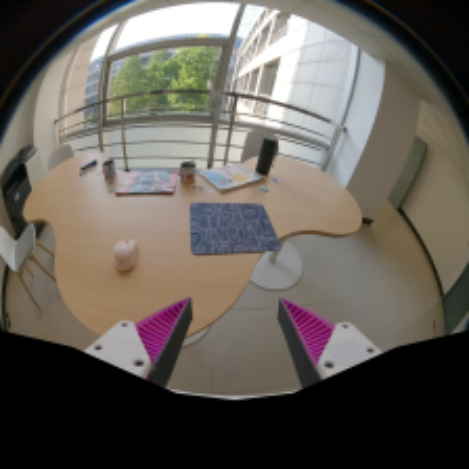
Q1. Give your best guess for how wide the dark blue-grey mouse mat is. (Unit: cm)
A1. 29.6 cm

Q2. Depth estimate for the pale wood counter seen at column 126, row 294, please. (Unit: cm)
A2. 40.8 cm

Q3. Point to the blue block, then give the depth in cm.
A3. not in frame

